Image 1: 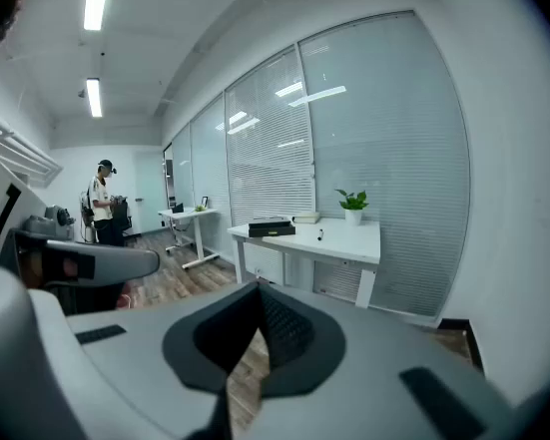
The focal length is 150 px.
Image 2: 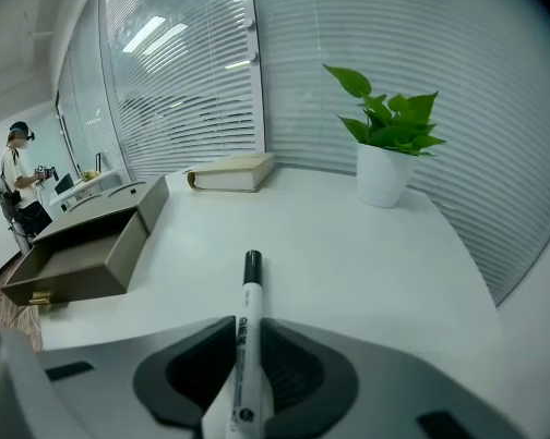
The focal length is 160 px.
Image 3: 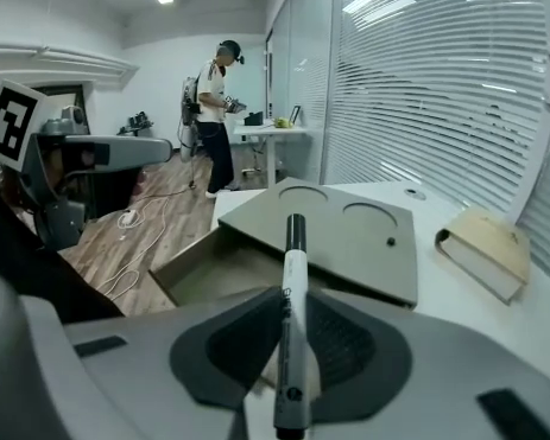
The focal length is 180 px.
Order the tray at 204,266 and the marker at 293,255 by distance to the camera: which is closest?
marker
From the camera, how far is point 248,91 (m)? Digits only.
3.36
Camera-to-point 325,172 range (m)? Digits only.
1.23
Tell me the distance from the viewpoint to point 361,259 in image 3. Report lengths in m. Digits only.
0.17
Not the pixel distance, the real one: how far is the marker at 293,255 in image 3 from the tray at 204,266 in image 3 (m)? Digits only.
0.15
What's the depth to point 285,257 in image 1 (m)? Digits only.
1.45
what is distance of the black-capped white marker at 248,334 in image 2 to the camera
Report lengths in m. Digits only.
0.09
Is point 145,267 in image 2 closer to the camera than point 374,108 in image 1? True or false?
True.
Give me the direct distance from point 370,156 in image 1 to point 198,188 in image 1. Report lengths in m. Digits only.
2.43
